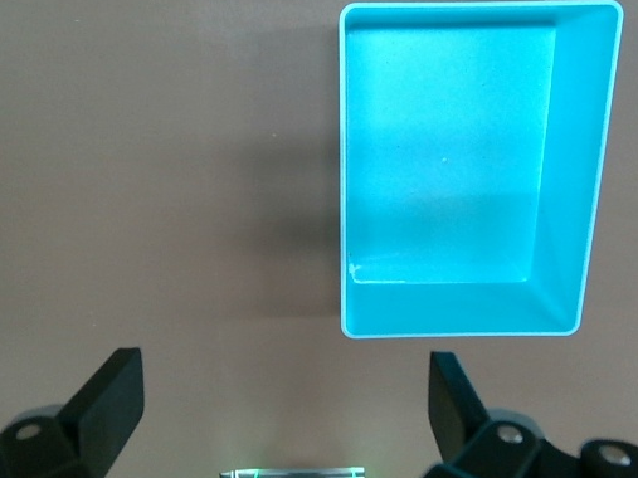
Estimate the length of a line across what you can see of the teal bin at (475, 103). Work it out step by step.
Actual size ≈ 25.7 cm
Edge pixels: (341, 169), (601, 168)
Size in pixels = √((601 - 341)² + (169 - 168)²) = 260 px
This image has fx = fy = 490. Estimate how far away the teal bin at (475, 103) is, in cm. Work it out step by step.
Distance = focal length × actual size / size in pixels = 490 × 25.7 / 260 = 48.4 cm
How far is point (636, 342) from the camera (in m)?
0.60
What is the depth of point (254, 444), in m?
0.64
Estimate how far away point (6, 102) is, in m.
0.53
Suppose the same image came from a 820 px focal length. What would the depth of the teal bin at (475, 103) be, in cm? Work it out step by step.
Distance = focal length × actual size / size in pixels = 820 × 25.7 / 260 = 81.1 cm
